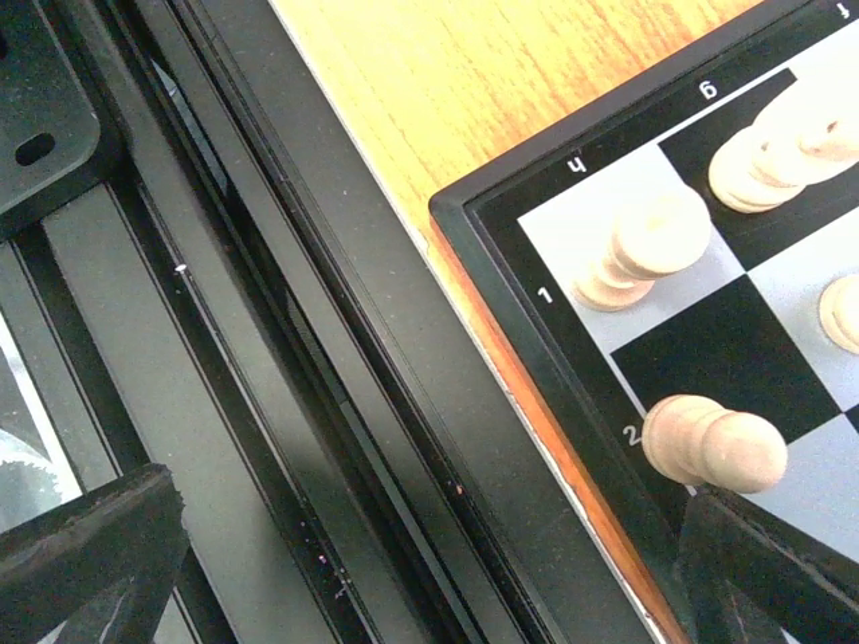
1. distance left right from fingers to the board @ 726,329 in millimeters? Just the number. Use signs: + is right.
+56
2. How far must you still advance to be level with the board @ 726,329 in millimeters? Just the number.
21
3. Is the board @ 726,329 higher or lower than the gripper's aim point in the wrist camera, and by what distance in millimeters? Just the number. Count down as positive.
-26
